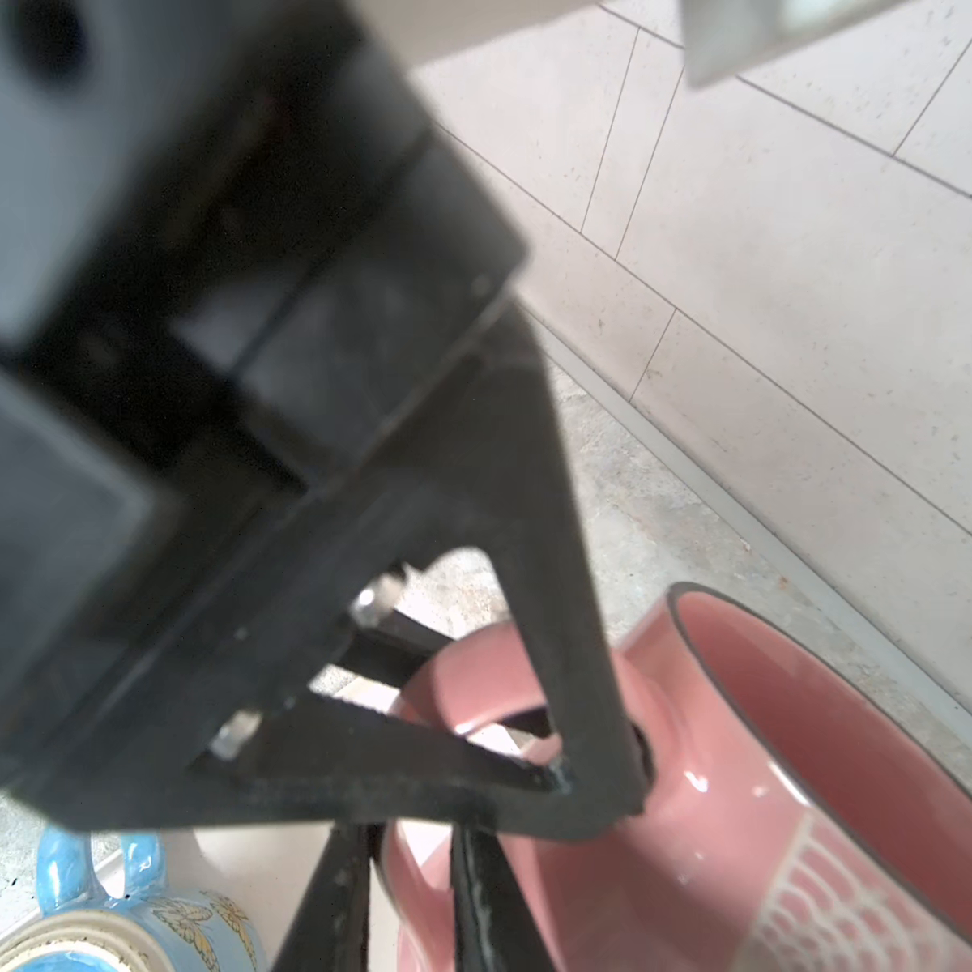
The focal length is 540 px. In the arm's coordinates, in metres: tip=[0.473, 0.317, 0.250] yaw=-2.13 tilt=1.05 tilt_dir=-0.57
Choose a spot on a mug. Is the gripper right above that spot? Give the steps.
Mug: at (808, 848)
Spot straight below the gripper: (404, 836)
Gap right in the picture ≈ 0.054 m
Gap up in the picture ≈ -0.004 m
Picture right, in the arm's axes = (cos(yaw), sin(yaw)) = (cos(-2.13), sin(-2.13)) = (-0.531, -0.848)
Picture up, in the arm's axes = (-sin(yaw), cos(yaw)) = (0.848, -0.531)
Move = gap right * picture right + gap up * picture up = 0.054 * (-0.531, -0.848) + (-0.004) * (0.848, -0.531) = (-0.032, -0.044) m
New position = tip + move = (0.473, 0.317) + (-0.032, -0.044) = (0.441, 0.273) m
Length of the move = sqrt((-0.032)^2 + (-0.044)^2) = 0.054 m
Lined up (within 0.02 m)? 0.054 >= 0.02, so no
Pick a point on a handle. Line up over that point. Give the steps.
Handle: at (69, 885)
Spot straight below the gripper: (404, 836)
Gap right in the picture ≈ -0.119 m
Gap up in the picture ≈ -0.002 m
Picture right, in the arm's axes = (cos(yaw), sin(yaw)) = (cos(-2.13), sin(-2.13)) = (-0.531, -0.848)
Picture up, in the arm's axes = (-sin(yaw), cos(yaw)) = (0.848, -0.531)
Move = gap right * picture right + gap up * picture up = -0.119 * (-0.531, -0.848) + (-0.002) * (0.848, -0.531) = (0.061, 0.102) m
New position = tip + move = (0.473, 0.317) + (0.061, 0.102) = (0.534, 0.419) m
Length of the move = sqrt(0.061^2 + 0.102^2) = 0.119 m
Lined up to begin with (within 0.02 m)? 0.119 >= 0.02, so no
